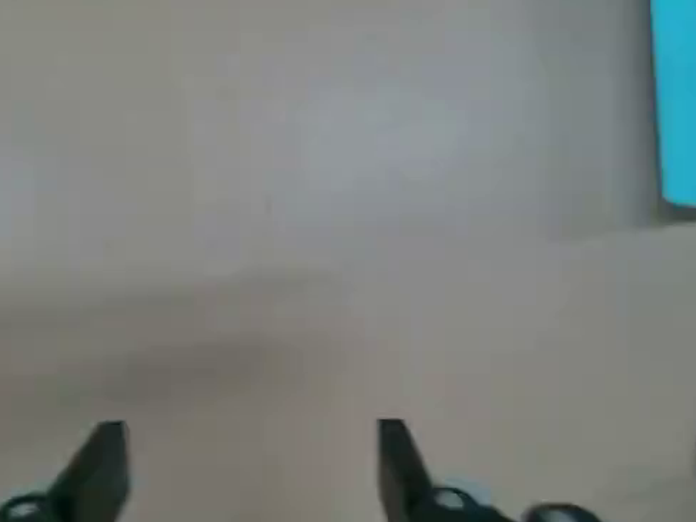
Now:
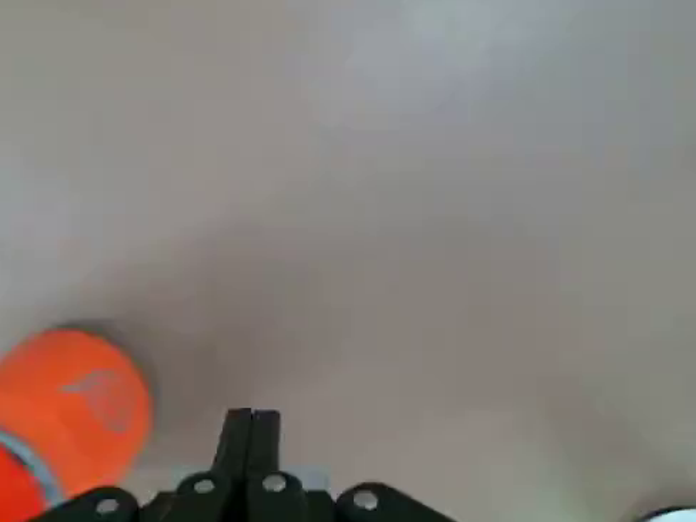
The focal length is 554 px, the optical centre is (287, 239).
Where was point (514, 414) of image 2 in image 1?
out of view
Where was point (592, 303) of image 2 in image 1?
[322, 449]
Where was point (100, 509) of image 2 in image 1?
on the gripper
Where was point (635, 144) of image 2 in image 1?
[384, 319]
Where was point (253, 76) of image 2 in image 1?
[67, 176]
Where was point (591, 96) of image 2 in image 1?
[354, 268]
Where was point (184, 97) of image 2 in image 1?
[4, 178]
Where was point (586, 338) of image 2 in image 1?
[312, 480]
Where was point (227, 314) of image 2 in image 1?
out of view
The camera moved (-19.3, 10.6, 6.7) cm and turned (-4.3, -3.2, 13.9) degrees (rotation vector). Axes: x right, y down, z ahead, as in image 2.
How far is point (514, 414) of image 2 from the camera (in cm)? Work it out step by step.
In image 1: out of view, so can't triangulate
Estimated depth ≈ 60.0 cm
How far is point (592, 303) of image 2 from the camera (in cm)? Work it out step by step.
In image 1: (322, 449)
Lens distortion: small
Corrected for the turn = (322, 449) rotated by (4.3, 3.2, -13.9) degrees = (395, 387)
Shift in x = 395 − 592 = -197 px
Pixels from centre = 395 − 287 = 108 px
Depth = (focal length × move right − pixels from centre × move ahead) / shift = (554 × (-19.3) − 108 × 6.7) / (-197) = (-10692.2 − 723.6) / (-197) = -11415.8 / (-197) = 57.9 cm
